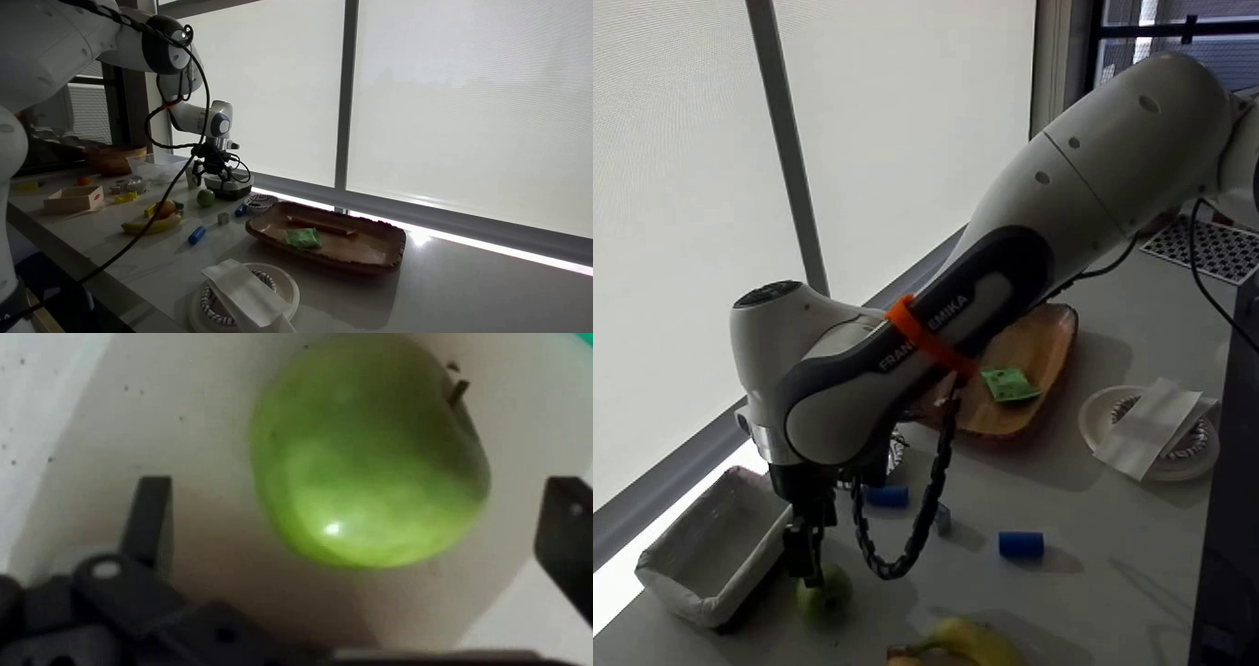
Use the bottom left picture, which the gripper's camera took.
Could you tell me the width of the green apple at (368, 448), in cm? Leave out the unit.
6.9
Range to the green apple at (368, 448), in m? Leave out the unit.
0.190
